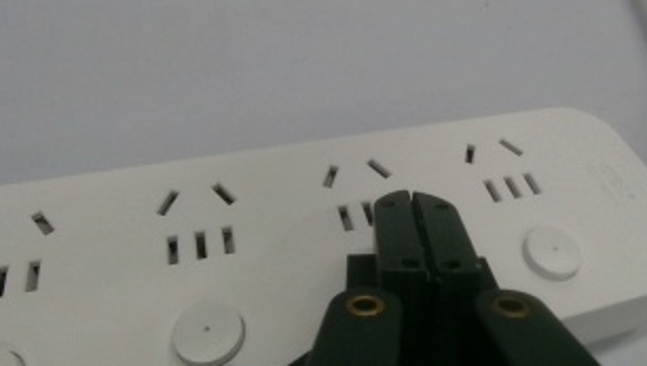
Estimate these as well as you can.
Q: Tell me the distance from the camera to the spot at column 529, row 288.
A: ~10.6 cm
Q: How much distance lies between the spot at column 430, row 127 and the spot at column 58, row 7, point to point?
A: ~18.6 cm
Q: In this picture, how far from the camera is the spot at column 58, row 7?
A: ~22.4 cm
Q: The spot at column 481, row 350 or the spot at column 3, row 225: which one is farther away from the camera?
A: the spot at column 3, row 225
